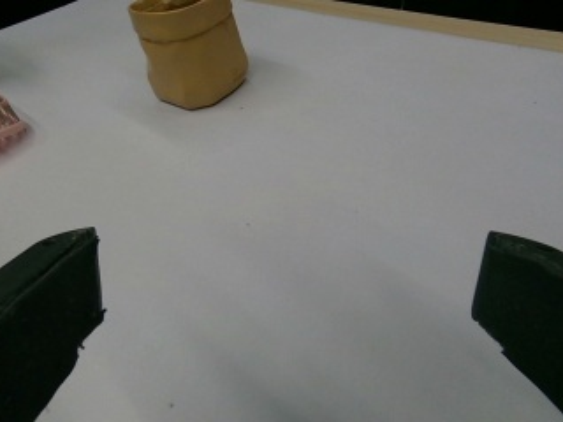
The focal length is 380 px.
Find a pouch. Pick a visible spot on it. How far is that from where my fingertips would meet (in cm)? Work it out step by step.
Where the fingertips would meet: pixel (277, 233), depth ≈ 11.2 cm
Pouch: pixel (189, 53), depth ≈ 28.1 cm
Ahead = object depth - fingertip depth = 28.1 - 11.2 = 16.9 cm
Right of the fingertips ≈ -5.2 cm
Down from the fingertips ≈ -12.2 cm
Straight-line distance = sqrt(ahead^2 + right^2 + down^2) = sqrt(16.9^2 + (-5.2)^2 + (-12.2)^2) = 21.5 cm
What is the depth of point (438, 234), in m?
0.194
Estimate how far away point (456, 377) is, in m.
0.145
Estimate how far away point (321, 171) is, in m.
0.241
